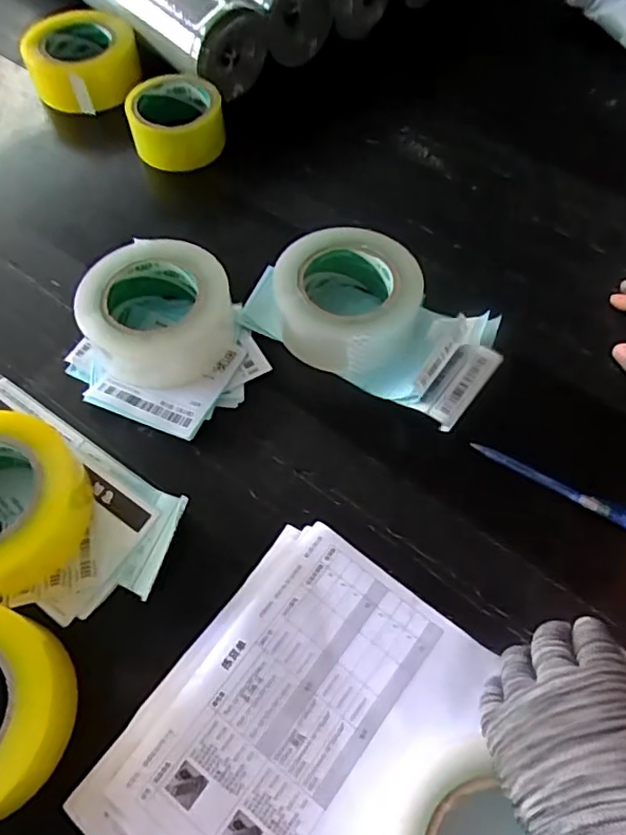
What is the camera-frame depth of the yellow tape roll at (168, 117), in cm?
64.3
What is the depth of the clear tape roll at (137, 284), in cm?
51.0
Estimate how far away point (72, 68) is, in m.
0.667
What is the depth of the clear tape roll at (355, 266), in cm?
51.3
